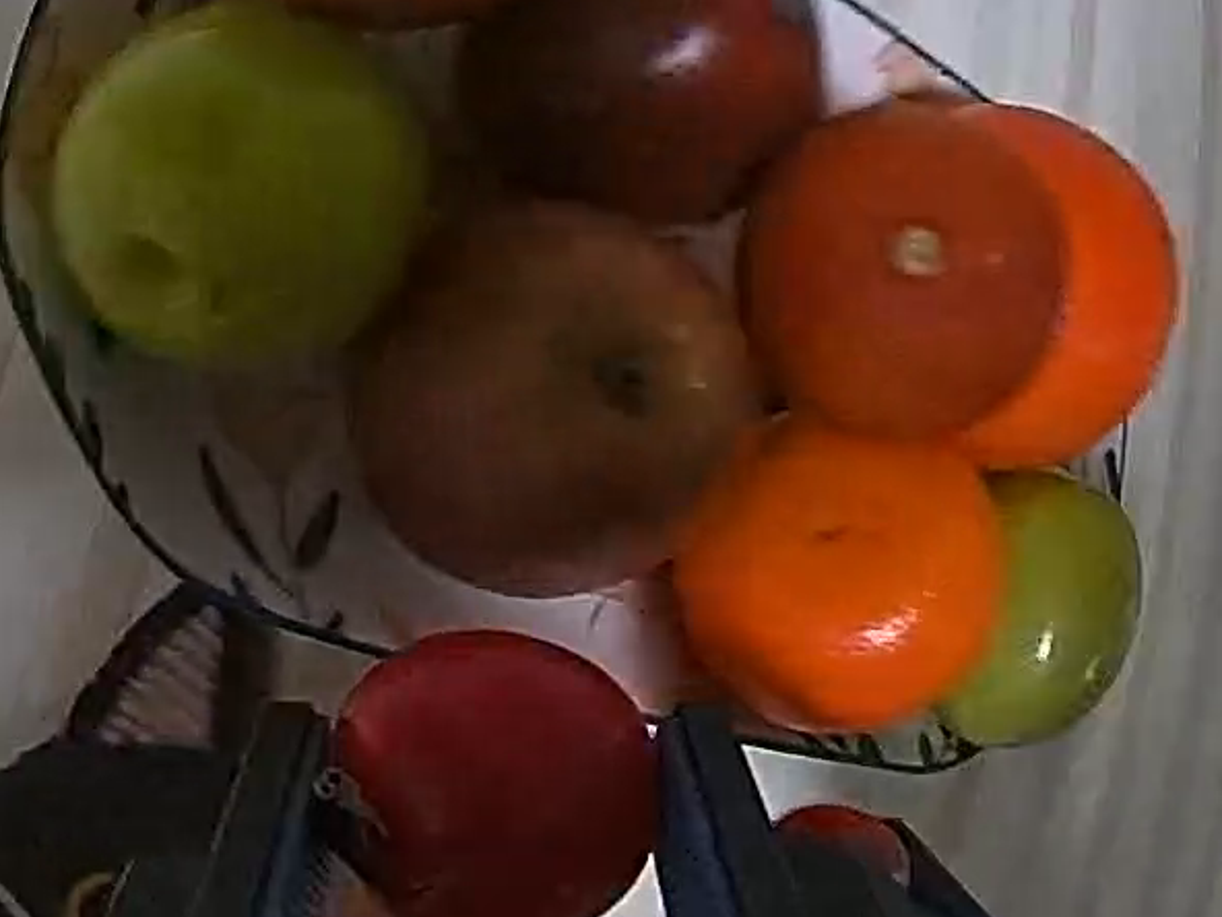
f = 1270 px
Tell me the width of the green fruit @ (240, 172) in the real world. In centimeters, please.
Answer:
5.1 centimeters
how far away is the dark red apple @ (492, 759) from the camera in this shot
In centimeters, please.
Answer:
11.0 centimeters
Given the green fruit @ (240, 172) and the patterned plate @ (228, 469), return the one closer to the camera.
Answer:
the green fruit
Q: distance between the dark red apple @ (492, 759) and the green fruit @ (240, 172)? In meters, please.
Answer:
0.086 meters
